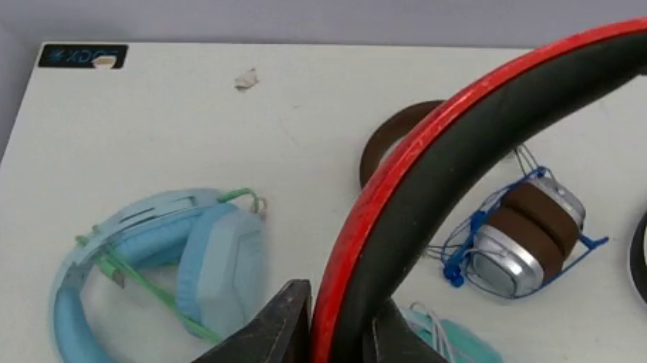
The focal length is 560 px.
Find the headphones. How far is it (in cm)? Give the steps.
Position in the image: (192, 229)
Edges: (119, 212), (197, 335)
Size in the image = √((197 − 119)² + (335 − 212)²) = 146 px
Real size ≈ 12.6 cm
Distance = focal length × real size / size in the image = 560 × 12.6 / 146 = 48.3 cm
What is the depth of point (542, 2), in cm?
54.1
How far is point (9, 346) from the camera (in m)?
0.54
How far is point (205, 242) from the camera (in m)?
0.46
